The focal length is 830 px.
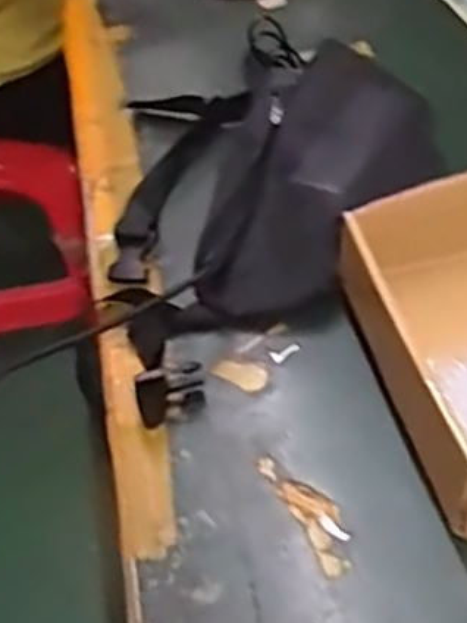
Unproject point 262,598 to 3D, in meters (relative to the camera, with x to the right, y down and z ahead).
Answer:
(0.015, 0.145, 0.430)

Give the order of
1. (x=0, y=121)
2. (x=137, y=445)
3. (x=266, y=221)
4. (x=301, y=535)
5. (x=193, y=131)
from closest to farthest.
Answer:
(x=301, y=535), (x=137, y=445), (x=266, y=221), (x=193, y=131), (x=0, y=121)

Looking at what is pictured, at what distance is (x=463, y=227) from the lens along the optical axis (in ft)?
1.77

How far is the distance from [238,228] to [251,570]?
0.744ft

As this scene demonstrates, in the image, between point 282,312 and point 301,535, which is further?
point 282,312

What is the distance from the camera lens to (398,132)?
0.61m

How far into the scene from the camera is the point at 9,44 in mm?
1058

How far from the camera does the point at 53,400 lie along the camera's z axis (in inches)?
50.54

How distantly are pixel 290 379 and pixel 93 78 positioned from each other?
1.462ft

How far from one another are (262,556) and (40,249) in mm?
1003

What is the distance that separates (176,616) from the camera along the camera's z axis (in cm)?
42.6

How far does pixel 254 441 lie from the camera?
0.49m

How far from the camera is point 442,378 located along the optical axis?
0.47 metres

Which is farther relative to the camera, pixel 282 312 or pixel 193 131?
pixel 193 131

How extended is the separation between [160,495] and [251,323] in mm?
135

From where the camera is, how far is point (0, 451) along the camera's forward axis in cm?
124.2

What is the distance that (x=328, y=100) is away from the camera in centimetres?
60.4

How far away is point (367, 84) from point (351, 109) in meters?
0.03

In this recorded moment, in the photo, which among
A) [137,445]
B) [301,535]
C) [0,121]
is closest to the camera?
[301,535]

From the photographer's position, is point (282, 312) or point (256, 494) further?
point (282, 312)

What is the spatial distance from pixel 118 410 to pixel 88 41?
53.6 centimetres

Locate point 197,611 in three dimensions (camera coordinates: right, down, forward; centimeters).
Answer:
(-1.8, 15.0, 42.6)

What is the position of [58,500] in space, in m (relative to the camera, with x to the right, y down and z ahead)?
(-0.253, 0.271, 1.214)
